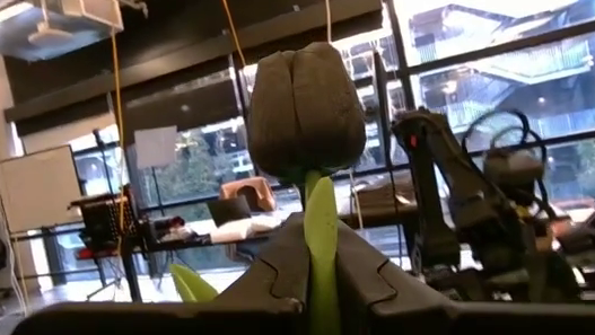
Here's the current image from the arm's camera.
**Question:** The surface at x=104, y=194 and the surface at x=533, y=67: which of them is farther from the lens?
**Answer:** The surface at x=533, y=67

